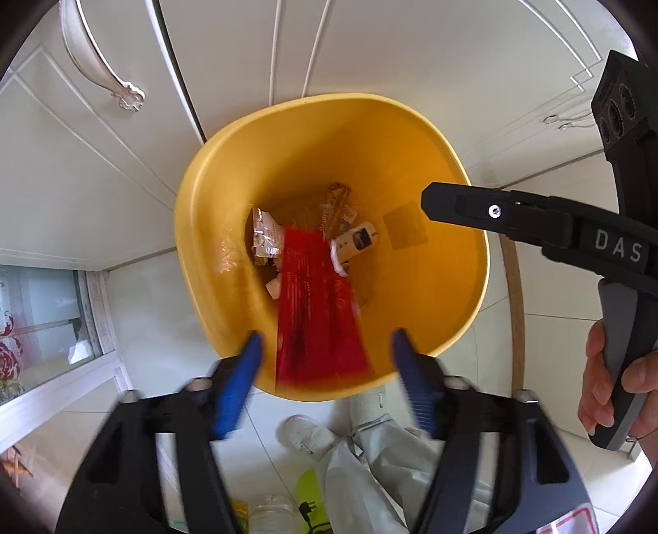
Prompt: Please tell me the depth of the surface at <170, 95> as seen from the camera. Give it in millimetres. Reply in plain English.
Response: From the lens, the surface at <170, 95> is about 108 mm away.

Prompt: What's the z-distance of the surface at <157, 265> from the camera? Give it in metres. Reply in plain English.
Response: The camera sees the surface at <157, 265> at a depth of 0.555 m.

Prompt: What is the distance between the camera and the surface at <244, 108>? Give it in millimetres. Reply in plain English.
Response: The camera sees the surface at <244, 108> at a depth of 154 mm.

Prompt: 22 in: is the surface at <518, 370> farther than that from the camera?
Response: Yep.

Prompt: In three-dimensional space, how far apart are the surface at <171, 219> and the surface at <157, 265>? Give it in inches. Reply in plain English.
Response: Going straight from the surface at <171, 219> to the surface at <157, 265> covers 11.9 in.

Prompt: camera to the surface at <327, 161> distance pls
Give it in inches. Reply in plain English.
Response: Seen from the camera, the surface at <327, 161> lies at a depth of 10.4 in.

